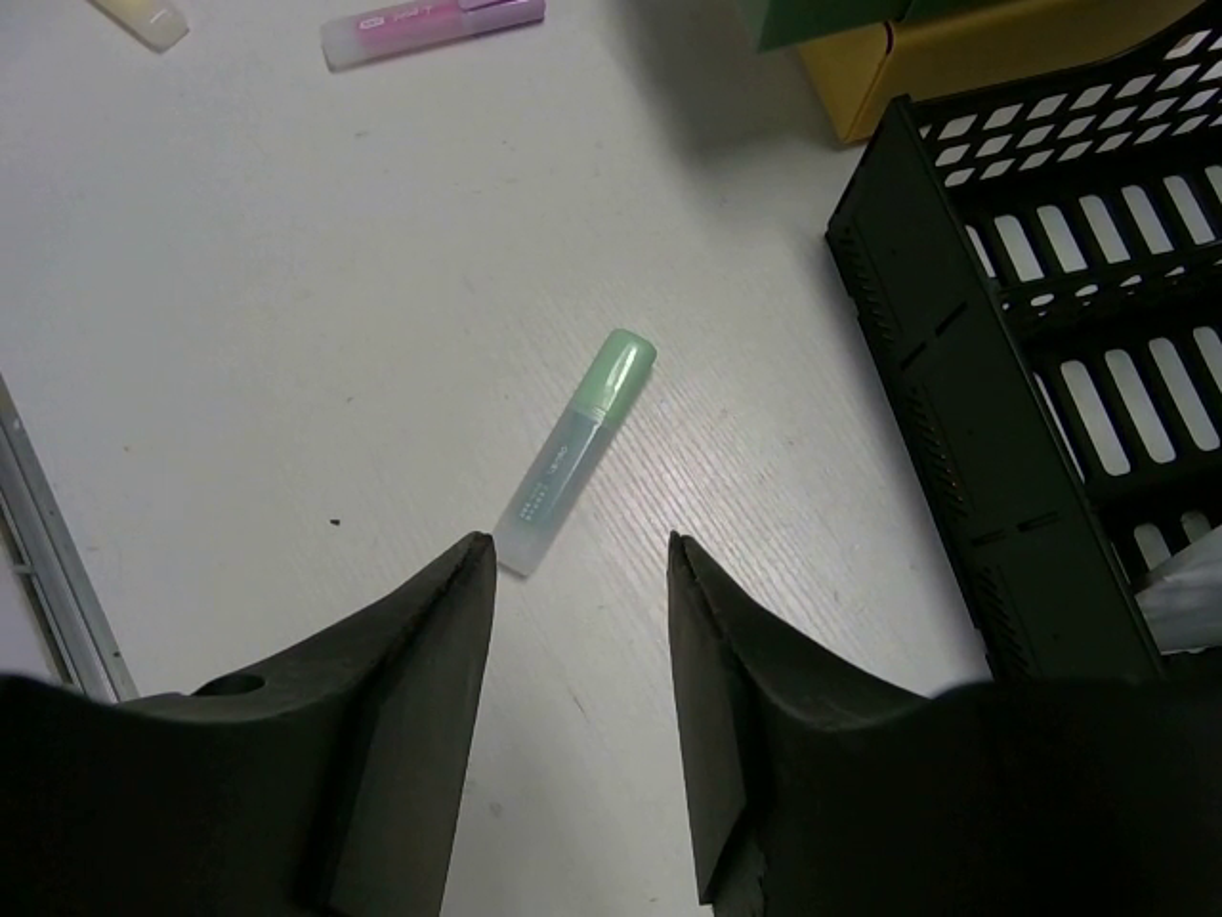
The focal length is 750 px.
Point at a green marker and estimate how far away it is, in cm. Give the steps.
Location: (617, 377)
Opposite edges: (504, 566), (639, 337)
Size in pixels = √((639 - 504)² + (566 - 337)²) = 266 px
Real size ≈ 11.8 cm
Depth = focal length × real size / size in pixels = 750 × 11.8 / 266 = 33.3 cm
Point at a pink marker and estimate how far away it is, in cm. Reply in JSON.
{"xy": [354, 39], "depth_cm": 38.8}
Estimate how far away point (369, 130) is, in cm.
38.4
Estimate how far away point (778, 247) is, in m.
0.372
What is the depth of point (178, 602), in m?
0.322
